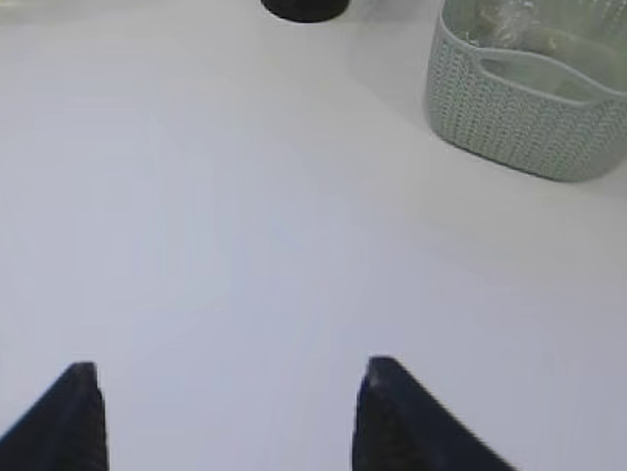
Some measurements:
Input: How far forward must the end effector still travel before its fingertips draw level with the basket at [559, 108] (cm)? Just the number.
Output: 35.1
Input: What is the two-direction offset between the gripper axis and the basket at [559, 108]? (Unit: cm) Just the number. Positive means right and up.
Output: +21.1, -5.8
